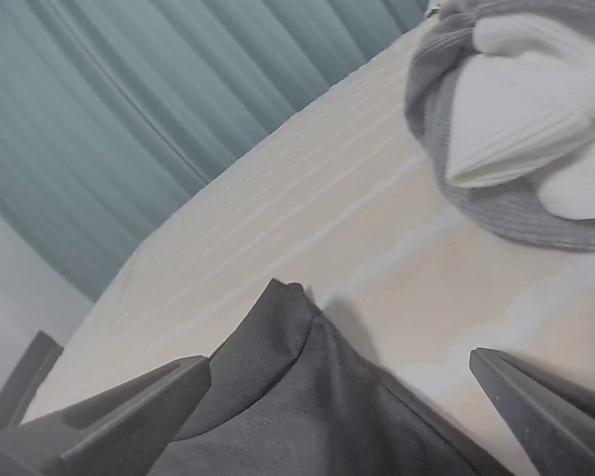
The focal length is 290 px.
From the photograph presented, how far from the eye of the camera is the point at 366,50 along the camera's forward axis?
1065mm

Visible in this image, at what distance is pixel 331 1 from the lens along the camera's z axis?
0.958m

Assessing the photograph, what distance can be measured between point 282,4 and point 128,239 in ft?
5.231

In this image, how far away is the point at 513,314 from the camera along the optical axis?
9.3cm

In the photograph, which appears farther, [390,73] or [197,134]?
[197,134]

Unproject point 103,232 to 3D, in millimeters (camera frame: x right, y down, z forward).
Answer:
(-1277, -15, 1731)

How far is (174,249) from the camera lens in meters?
0.644

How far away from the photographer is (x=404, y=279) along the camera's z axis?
14.6 centimetres

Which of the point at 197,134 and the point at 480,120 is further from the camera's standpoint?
the point at 197,134

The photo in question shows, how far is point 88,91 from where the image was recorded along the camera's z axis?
1.201m

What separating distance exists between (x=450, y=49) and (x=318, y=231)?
0.562 ft

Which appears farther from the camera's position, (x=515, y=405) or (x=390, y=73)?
(x=390, y=73)

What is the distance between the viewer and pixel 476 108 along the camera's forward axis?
9.5 cm

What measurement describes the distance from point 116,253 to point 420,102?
2125 mm

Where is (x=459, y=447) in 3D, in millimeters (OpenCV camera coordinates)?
(48, 67, 71)

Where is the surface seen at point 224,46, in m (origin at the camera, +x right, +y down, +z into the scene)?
(-0.333, -0.808, 1.076)

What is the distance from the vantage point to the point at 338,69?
111.6 centimetres

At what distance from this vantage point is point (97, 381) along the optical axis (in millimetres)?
381

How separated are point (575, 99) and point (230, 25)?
133.8 centimetres

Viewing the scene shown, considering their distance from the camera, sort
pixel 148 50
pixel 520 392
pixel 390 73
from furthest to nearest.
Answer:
1. pixel 148 50
2. pixel 390 73
3. pixel 520 392

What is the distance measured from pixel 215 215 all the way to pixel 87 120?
51.75 inches

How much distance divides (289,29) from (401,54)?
69.5 centimetres

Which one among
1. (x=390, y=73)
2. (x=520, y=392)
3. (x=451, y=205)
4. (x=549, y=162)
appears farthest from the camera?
(x=390, y=73)
